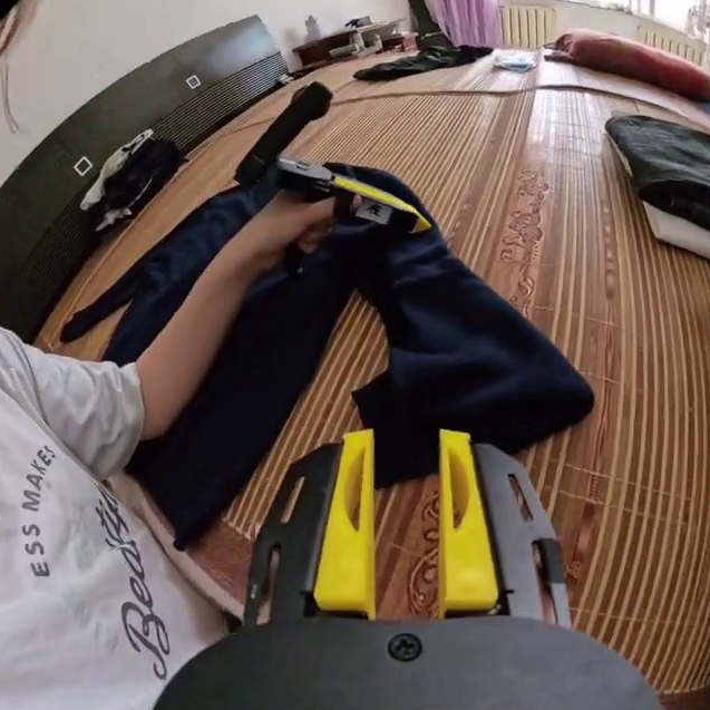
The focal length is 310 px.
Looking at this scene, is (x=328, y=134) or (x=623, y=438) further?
(x=328, y=134)

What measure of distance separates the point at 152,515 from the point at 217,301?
0.983 ft

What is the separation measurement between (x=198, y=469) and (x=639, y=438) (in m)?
0.47

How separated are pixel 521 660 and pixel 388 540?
22.1cm

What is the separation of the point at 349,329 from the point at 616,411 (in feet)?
0.99

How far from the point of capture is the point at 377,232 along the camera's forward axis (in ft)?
1.34

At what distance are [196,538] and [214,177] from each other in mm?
1011

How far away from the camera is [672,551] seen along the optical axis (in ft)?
0.40

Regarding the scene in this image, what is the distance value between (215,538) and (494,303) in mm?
389

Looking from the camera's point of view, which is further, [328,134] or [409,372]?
[328,134]

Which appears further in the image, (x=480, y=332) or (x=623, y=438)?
(x=480, y=332)

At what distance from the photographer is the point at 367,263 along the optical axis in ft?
1.32

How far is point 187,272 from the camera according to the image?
0.59 m

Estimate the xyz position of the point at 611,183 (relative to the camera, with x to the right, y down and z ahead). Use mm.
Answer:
(373, -284, 338)

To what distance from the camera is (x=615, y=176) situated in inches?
13.52

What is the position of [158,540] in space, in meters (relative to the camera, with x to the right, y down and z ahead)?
(-0.281, 0.236, 0.339)

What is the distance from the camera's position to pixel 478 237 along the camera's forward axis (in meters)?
0.36

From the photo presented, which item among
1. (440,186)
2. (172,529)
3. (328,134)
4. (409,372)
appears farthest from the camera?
(328,134)

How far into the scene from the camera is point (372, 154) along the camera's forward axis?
0.62 m

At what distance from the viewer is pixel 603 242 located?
11.34 inches

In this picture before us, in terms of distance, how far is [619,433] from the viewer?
0.19m

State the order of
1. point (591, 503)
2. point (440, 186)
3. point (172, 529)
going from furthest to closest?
point (440, 186)
point (172, 529)
point (591, 503)

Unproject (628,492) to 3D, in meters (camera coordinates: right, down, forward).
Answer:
(0.208, 0.101, 0.163)
